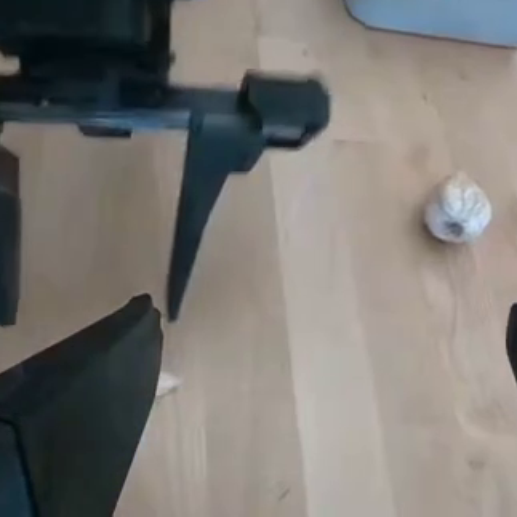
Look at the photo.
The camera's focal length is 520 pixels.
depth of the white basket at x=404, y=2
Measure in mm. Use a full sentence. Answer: The white basket at x=404, y=2 appears at a camera distance of 415 millimeters.
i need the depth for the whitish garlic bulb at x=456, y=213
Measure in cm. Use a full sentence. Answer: Looking through the camera, the whitish garlic bulb at x=456, y=213 is about 32.4 centimeters away.
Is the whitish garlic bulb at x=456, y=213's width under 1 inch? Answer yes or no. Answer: no
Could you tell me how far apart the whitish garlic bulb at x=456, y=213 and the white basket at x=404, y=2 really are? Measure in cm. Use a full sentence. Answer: The distance separating the whitish garlic bulb at x=456, y=213 and the white basket at x=404, y=2 is roughly 19.7 centimeters.
